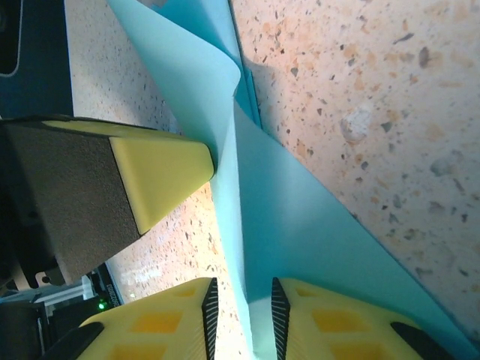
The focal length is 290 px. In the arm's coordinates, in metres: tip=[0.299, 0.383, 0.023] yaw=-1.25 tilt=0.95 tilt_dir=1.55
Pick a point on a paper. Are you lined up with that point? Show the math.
Paper: at (300, 217)
Where the gripper would land if lowered straight down: (275, 279)
Gap right in the picture ≈ 0.010 m
Gap up in the picture ≈ 0.024 m
Picture right, in the arm's axes = (cos(yaw), sin(yaw)) = (cos(-1.25), sin(-1.25)) = (0.315, -0.949)
Picture up, in the arm's axes = (-sin(yaw), cos(yaw)) = (0.949, 0.315)
Move = gap right × picture right + gap up × picture up = 0.010 × (0.315, -0.949) + 0.024 × (0.949, 0.315) = (0.026, -0.002) m
Goal = tip + move = (0.299, 0.383) + (0.026, -0.002) = (0.325, 0.381) m
Distance to move = √(0.026² + (-0.002)²) = 0.026 m
Lined up (within 0.02 m)? 0.026 ≥ 0.02, so no
